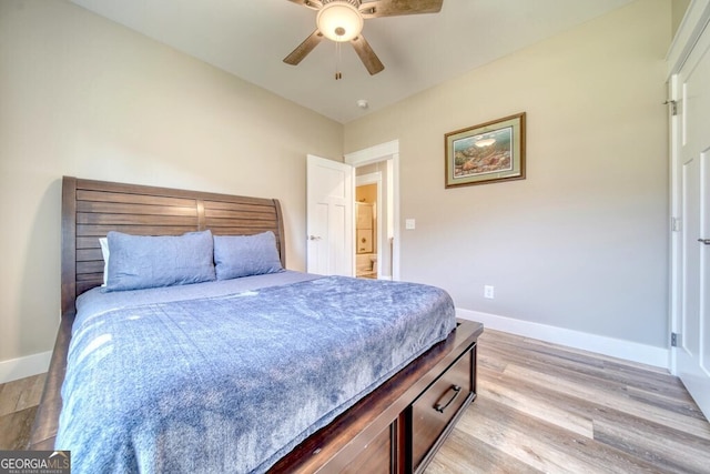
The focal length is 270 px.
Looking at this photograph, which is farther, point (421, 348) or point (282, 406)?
point (421, 348)

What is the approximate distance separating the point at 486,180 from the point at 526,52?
1191 millimetres

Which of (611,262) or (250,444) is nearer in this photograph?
(250,444)

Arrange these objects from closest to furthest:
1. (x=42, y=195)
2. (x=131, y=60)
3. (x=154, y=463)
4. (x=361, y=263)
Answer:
(x=154, y=463) < (x=42, y=195) < (x=131, y=60) < (x=361, y=263)

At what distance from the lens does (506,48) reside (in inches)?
98.1

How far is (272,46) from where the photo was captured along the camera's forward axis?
2445mm

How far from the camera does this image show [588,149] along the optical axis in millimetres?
2195

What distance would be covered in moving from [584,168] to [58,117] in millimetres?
4103

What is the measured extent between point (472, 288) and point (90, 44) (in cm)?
397

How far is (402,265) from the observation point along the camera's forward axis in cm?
342

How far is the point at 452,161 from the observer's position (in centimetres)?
297

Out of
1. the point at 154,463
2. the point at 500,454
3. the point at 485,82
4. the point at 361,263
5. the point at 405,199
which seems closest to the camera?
the point at 154,463

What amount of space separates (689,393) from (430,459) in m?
1.74

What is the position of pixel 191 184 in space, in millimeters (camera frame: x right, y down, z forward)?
(-1592, -507, 2584)

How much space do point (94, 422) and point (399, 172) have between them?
338cm

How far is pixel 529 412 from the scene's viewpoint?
4.81 ft

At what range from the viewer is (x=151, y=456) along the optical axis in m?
0.49

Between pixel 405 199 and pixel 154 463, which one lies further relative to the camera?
pixel 405 199

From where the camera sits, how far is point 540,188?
95.6 inches

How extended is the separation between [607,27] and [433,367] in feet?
9.65

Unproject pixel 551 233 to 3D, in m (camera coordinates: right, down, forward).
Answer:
(1.76, -0.03, 2.37)

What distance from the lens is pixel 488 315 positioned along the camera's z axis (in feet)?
8.95

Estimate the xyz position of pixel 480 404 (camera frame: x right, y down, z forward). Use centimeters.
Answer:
(73, 97, 154)
